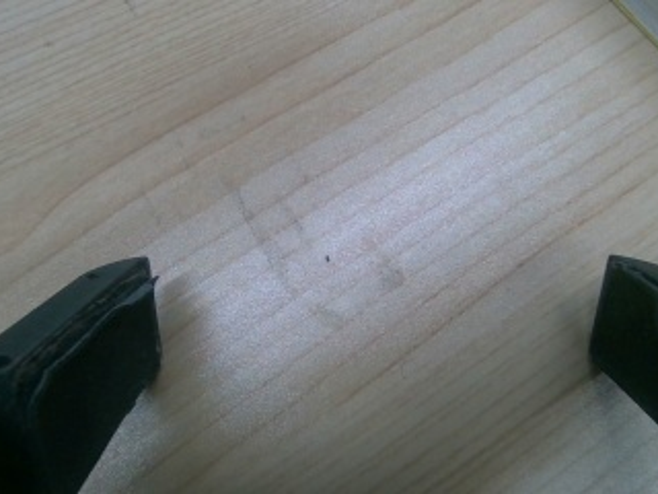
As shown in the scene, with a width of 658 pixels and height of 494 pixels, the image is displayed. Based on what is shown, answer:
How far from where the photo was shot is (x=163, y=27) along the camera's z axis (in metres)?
0.119

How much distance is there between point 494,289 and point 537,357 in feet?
0.056

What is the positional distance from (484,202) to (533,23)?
55 millimetres

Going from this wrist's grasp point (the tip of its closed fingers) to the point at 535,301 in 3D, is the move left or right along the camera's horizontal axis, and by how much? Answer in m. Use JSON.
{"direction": "right", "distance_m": 0.037}

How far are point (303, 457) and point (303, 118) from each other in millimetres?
79

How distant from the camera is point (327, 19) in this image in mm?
120

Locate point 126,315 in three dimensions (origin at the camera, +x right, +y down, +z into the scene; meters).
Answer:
(-0.034, 0.011, 0.073)

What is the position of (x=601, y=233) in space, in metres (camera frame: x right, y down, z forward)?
(0.064, -0.003, 0.105)

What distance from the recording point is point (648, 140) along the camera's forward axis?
4.39 inches

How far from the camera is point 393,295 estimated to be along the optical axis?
0.101m

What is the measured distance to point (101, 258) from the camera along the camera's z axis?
0.103m

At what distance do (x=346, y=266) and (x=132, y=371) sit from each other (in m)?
0.049

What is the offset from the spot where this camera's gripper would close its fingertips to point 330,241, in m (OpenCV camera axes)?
(-0.010, -0.008, -0.009)

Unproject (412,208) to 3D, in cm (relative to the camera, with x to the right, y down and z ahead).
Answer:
(2.0, -0.9, 10.6)

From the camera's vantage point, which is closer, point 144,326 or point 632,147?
point 144,326

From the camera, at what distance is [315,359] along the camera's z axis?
0.319 feet

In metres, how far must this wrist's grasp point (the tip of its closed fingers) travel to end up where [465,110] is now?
0.048

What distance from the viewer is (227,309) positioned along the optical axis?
0.100m

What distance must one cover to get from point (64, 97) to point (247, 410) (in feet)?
0.300

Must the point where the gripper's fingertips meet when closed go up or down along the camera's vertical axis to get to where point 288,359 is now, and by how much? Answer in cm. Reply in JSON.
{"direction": "down", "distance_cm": 1.8}

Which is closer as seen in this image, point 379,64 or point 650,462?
point 650,462

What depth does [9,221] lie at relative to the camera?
0.105 metres

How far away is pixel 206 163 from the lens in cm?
10.9

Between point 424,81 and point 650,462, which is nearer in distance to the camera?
point 650,462
